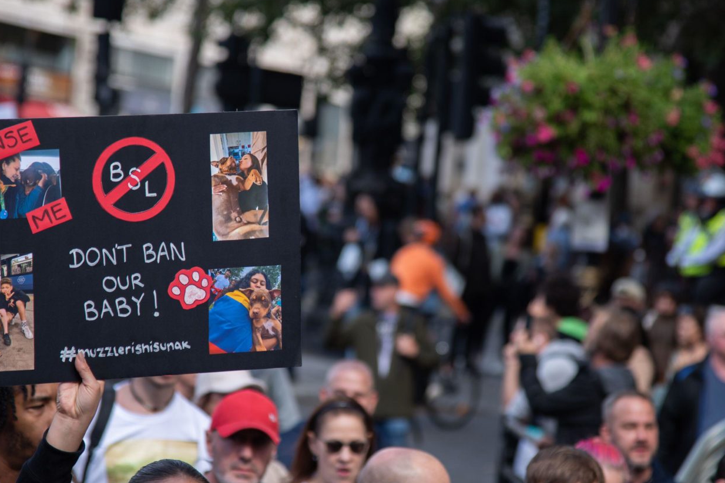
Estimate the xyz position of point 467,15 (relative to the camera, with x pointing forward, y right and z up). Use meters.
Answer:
(12.97, 1.01, 2.17)

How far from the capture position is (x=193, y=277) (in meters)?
3.44

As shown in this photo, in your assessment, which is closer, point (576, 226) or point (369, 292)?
point (576, 226)

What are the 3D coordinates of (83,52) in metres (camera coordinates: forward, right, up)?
(52.46, -10.80, 7.31)

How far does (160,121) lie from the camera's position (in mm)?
3416

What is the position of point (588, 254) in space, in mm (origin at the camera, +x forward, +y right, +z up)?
(13075, 2196, -131)

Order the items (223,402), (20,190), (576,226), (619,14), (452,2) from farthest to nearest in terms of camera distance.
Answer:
(452,2) → (619,14) → (576,226) → (223,402) → (20,190)

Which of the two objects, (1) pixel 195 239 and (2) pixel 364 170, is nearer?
(1) pixel 195 239

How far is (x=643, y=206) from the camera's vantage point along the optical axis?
32929mm

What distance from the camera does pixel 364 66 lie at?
13182 millimetres

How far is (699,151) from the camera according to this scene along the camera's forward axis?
10.4 m

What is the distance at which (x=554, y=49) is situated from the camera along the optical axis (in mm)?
10443

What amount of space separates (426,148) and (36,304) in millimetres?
43739

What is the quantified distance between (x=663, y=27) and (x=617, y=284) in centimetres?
1156

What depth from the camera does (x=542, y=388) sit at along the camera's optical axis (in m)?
7.38

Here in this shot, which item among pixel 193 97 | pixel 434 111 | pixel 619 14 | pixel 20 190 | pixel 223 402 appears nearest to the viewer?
pixel 20 190

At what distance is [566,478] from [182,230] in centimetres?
173

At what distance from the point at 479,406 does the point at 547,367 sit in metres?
7.85

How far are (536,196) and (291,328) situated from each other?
1002 inches

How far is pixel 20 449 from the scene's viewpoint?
3727mm

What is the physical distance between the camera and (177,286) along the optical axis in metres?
3.42

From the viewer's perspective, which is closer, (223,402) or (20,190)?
(20,190)

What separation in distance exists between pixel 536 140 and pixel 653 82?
1.01m
